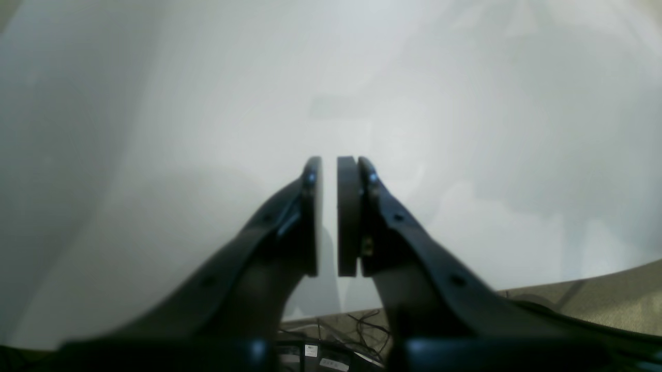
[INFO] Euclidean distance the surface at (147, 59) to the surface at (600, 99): 29.1 centimeters
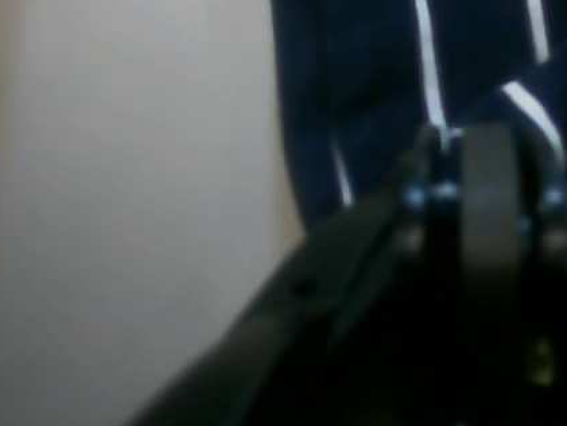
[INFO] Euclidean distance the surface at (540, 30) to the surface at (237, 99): 7.9 centimeters
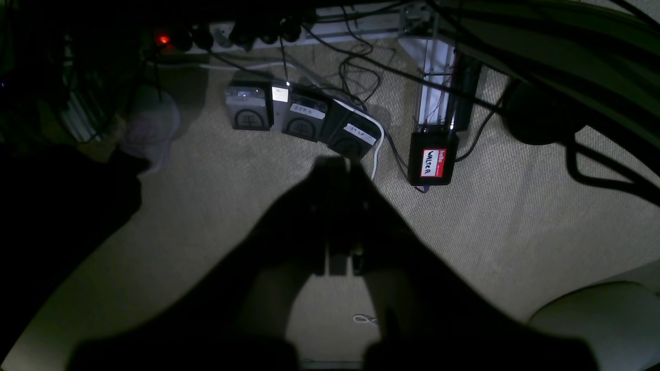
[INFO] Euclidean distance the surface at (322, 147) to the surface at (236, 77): 24.0 centimeters
